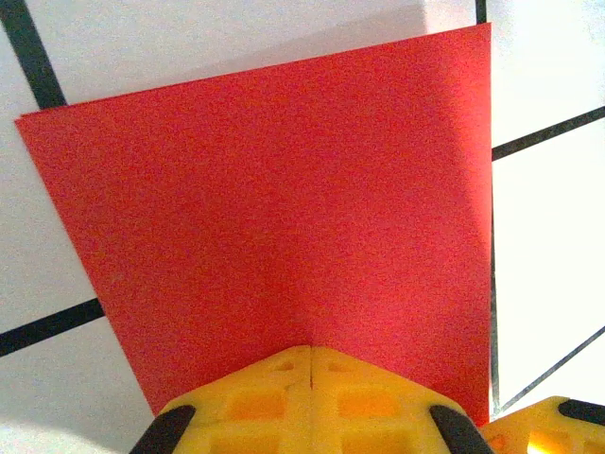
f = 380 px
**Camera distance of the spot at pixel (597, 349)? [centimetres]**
Depth: 17.1 cm.

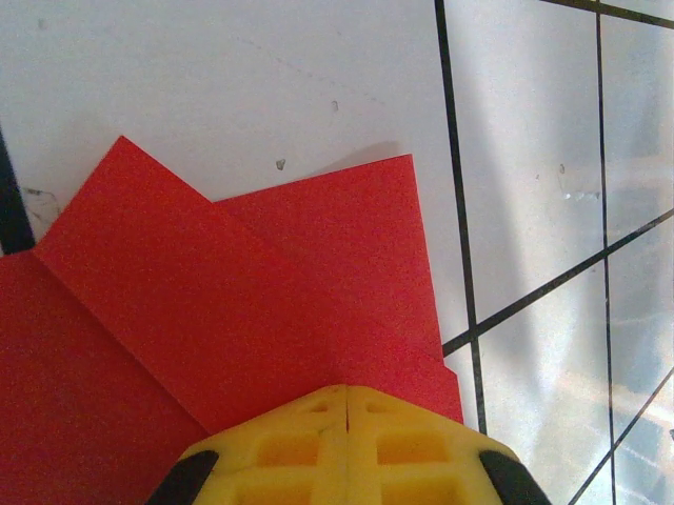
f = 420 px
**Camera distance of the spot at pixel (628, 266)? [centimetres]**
Depth: 20.1 cm.

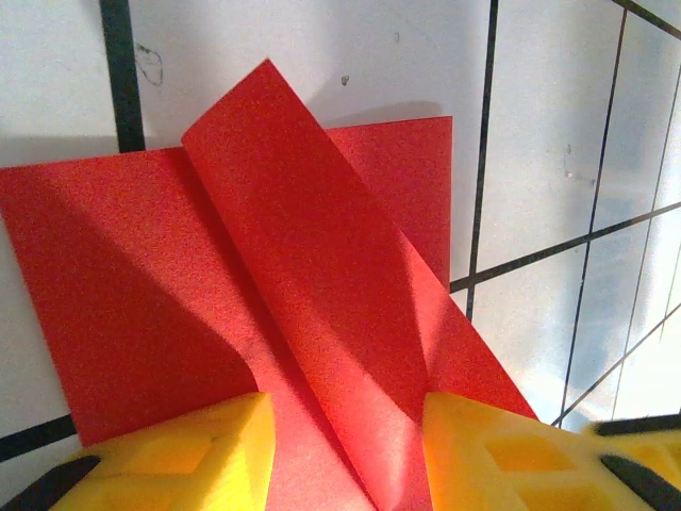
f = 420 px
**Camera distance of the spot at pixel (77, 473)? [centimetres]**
Depth: 6.0 cm.

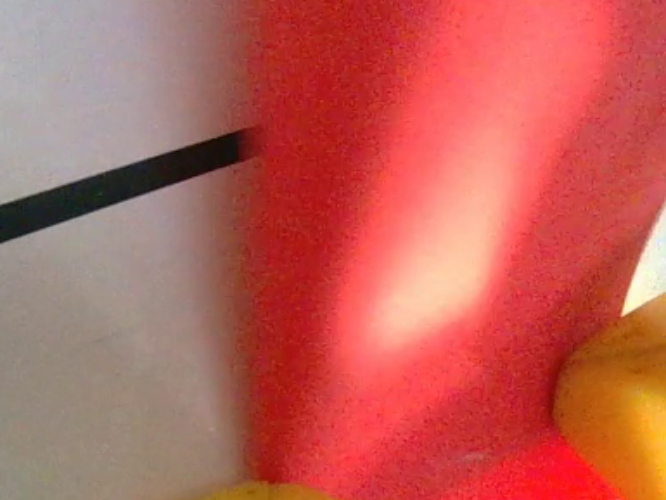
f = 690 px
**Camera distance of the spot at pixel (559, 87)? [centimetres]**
Depth: 13.4 cm.

